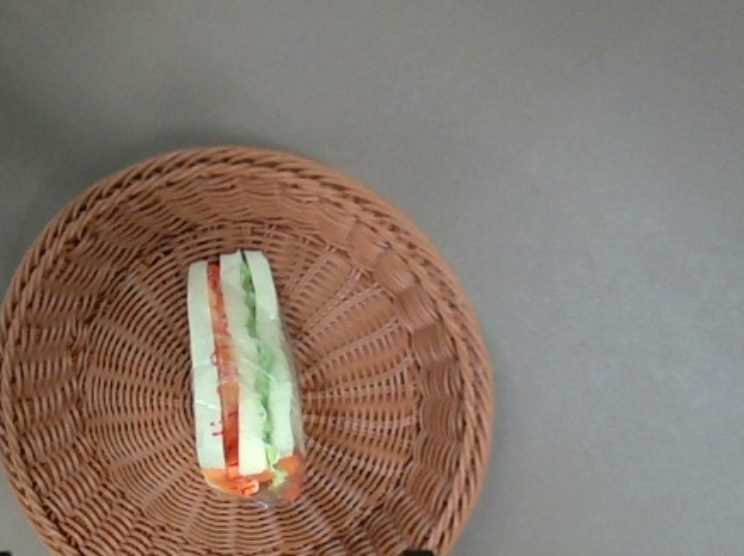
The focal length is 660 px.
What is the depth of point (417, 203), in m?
0.385
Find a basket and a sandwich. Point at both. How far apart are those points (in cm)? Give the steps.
Basket: pixel (80, 352), depth ≈ 42.8 cm
Sandwich: pixel (240, 380), depth ≈ 32.2 cm
Offset in the image plane ≈ 11.2 cm
Depth offset = 42.8 − 32.2 = 10.6 cm
Straight-line distance = √(offset in the image plane² + depth offset²) = √(11.2² + 10.6²) = 15.4 cm
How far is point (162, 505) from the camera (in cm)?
43.2
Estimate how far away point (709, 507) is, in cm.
38.9
